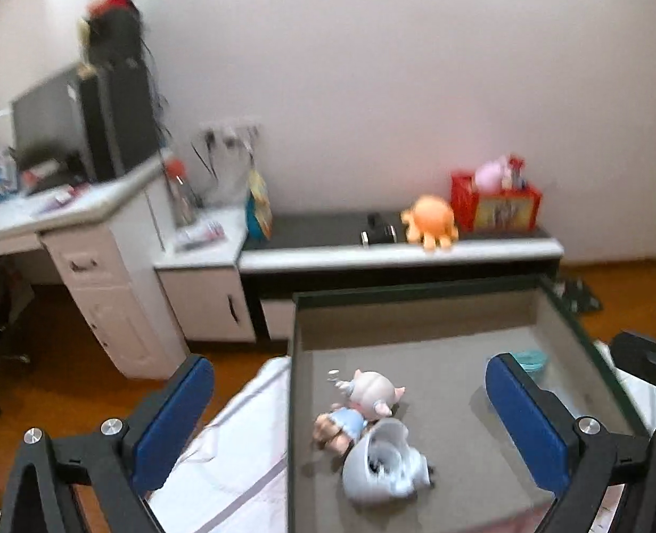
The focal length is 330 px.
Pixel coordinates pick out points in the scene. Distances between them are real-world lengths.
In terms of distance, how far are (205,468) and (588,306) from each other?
5.665 feet

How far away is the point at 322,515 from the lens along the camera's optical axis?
0.615 feet

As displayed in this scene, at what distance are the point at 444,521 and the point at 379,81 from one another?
3.958ft

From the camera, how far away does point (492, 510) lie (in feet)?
0.560

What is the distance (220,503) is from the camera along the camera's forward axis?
0.634 ft

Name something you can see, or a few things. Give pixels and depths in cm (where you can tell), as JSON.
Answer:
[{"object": "low white-and-black cabinet", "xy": [398, 252], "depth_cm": 103.6}, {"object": "white desk", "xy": [62, 220]}, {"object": "pale grey helmet-like toy", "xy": [382, 462], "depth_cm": 18.7}, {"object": "shallow grey tray", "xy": [408, 337], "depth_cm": 33.0}, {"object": "red box", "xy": [496, 201], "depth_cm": 106.1}]

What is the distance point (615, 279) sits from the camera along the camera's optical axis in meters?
1.414

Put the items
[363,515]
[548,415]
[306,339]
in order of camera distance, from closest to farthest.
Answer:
1. [548,415]
2. [363,515]
3. [306,339]

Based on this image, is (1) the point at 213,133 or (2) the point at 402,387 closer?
(2) the point at 402,387

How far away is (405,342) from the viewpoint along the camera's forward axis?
0.326 meters

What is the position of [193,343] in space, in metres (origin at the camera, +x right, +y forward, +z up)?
(-0.561, 1.256, -0.316)

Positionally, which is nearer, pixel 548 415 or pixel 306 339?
pixel 548 415

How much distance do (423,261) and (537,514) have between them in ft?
2.888

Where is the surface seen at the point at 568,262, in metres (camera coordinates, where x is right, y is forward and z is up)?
(1.342, 1.483, 0.019)

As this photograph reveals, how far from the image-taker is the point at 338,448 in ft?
0.699

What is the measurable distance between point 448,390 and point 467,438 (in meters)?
0.053

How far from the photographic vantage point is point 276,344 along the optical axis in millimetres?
1252

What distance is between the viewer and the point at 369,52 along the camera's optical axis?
38.12 inches
